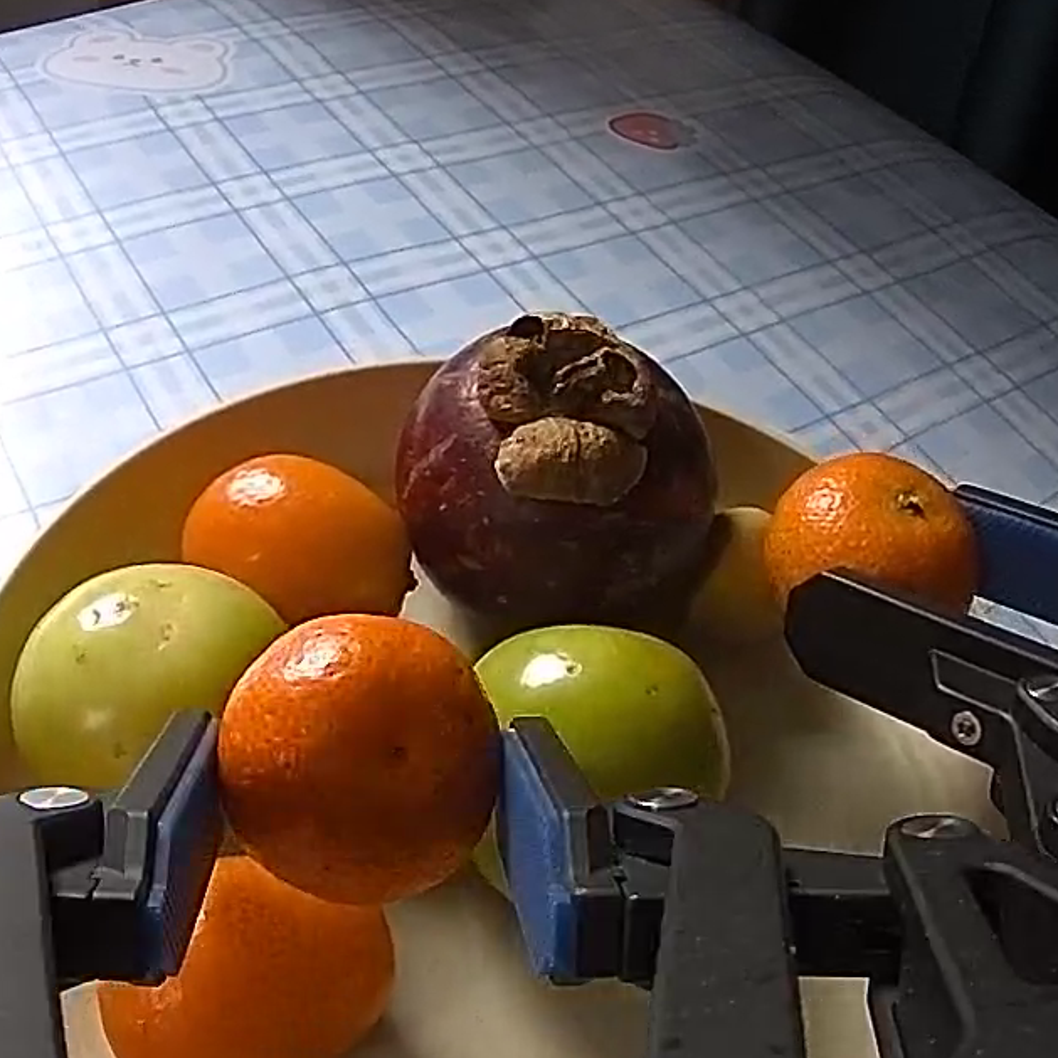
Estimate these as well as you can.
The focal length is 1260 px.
Trading the positions of the tangerine at [355, 735] and the apple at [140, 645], which of them, the tangerine at [355, 735] or the apple, moves to the right? -> The apple.
Would it be wrong to deny that the apple is to the right of the tangerine at [355, 735], from the camera's perspective? -> No.
Moving the yellow bowl at [821, 766] away from the photo's centre by pushing: which side is the pusher on, right or left? -> Left.
